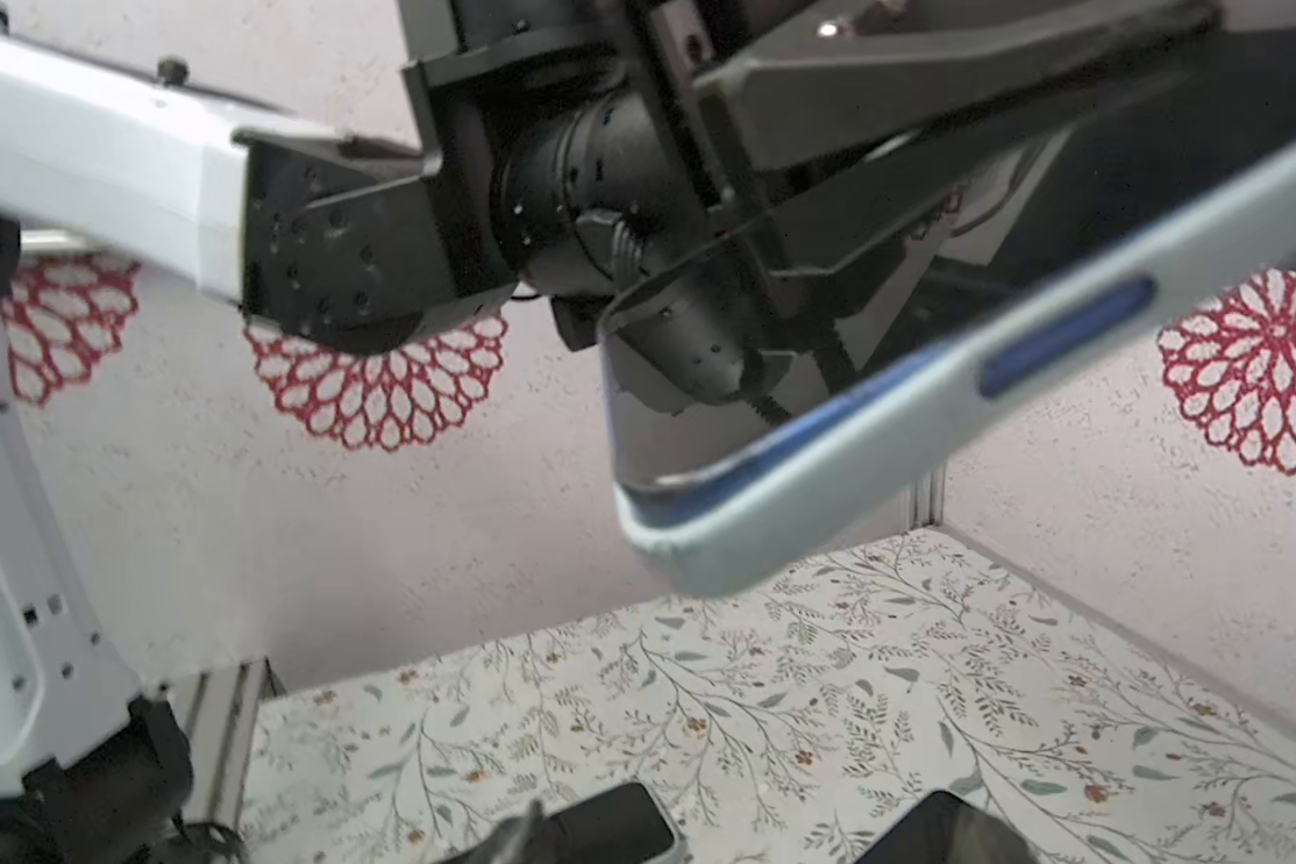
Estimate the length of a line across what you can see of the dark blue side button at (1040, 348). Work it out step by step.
Physical span ≈ 2.1 cm
Edges: (978, 383), (1154, 285)
Span in the image = √((1154 - 978)² + (383 - 285)²) = 201 px
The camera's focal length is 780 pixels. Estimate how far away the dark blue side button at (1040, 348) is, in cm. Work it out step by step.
Depth = focal length × physical span / span in the image = 780 × 2.1 / 201 = 8.1 cm
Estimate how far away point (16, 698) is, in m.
0.340
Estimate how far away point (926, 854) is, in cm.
47.7
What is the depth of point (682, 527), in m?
0.084
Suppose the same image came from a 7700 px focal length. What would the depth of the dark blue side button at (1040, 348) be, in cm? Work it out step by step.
Depth = focal length × physical span / span in the image = 7700 × 2.1 / 201 = 80.4 cm
